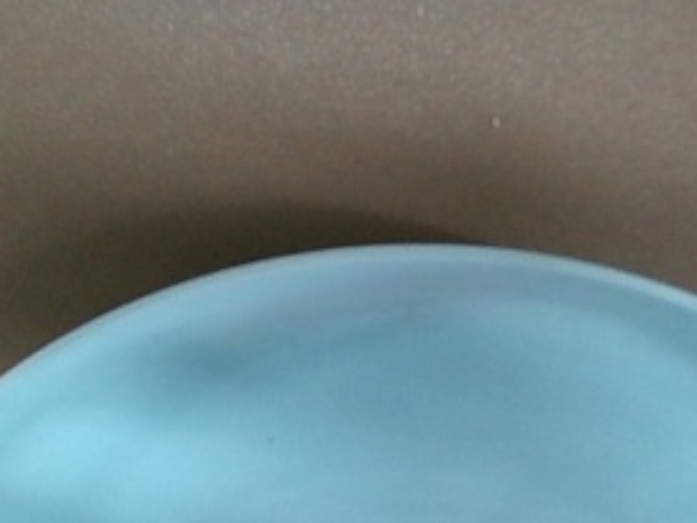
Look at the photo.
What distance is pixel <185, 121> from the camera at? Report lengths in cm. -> about 13.6 cm
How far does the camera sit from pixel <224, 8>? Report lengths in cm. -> about 13.4 cm
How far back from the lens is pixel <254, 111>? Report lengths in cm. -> about 13.6 cm
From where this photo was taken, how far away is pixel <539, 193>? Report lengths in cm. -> about 13.6 cm
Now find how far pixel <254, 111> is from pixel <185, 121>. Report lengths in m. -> about 0.009 m
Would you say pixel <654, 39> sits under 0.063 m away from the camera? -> no
